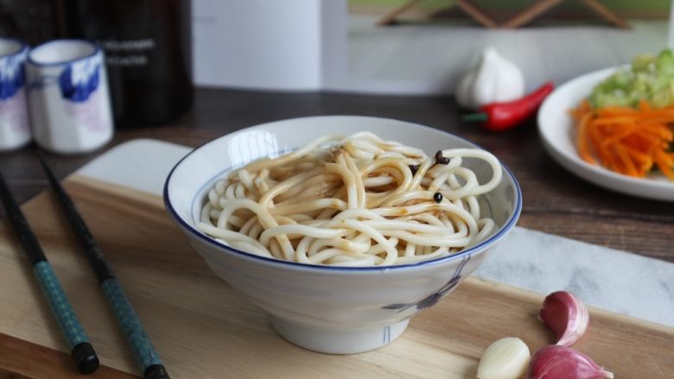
Compute the depth of the red chili pepper in camera coordinates. Use inches.

33.6 inches

Compute the depth of the white ceramic bowl at x=330, y=289 in camera coordinates. Use inches.

19.7 inches

Compute the depth of pixel x=571, y=14 in camera coordinates. Use inches.

34.8 inches

